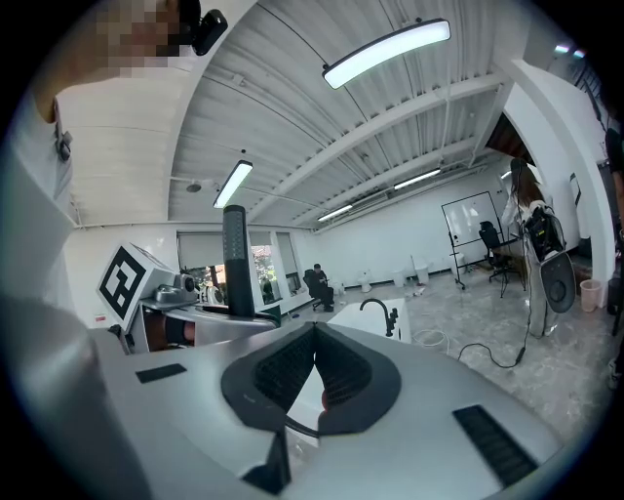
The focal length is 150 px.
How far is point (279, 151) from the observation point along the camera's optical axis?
187.5cm

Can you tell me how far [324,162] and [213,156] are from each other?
1.604 meters

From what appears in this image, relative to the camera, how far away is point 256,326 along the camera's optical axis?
12.0 centimetres

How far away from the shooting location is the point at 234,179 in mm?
1696

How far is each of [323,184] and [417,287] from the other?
342.6 centimetres

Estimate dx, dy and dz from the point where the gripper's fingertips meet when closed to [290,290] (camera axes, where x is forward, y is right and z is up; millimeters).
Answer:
(4630, -847, -1229)

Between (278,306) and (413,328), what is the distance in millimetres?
2784

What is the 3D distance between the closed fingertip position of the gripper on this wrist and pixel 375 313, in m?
1.876

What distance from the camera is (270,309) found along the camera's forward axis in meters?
3.092

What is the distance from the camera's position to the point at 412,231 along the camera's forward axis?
4.025m

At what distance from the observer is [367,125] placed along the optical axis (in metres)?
1.564

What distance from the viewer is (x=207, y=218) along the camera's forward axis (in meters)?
2.872

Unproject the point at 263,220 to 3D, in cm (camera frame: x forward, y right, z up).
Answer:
(411.8, -152.9, 93.0)

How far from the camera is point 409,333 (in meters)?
1.415

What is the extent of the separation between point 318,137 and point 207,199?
7.614ft

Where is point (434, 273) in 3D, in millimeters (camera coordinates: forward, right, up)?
(3696, 3571, -663)

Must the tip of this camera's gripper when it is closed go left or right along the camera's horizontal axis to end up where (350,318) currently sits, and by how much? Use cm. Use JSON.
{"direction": "right", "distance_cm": 45.1}

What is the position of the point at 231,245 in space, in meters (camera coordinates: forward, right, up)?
(0.155, -0.097, 0.007)

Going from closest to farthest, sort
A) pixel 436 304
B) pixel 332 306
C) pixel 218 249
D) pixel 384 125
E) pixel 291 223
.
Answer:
pixel 384 125 → pixel 436 304 → pixel 218 249 → pixel 332 306 → pixel 291 223

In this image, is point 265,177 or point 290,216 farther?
point 290,216

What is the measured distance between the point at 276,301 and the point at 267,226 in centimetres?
229.0

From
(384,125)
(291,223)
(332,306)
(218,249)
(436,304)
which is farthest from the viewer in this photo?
(291,223)

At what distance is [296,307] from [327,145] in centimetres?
422.5

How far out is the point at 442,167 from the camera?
2413mm

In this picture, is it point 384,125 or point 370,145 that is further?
point 370,145

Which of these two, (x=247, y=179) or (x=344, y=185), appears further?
(x=344, y=185)

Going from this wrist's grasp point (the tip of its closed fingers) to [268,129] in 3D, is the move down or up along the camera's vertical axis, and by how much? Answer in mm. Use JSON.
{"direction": "up", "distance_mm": 1552}
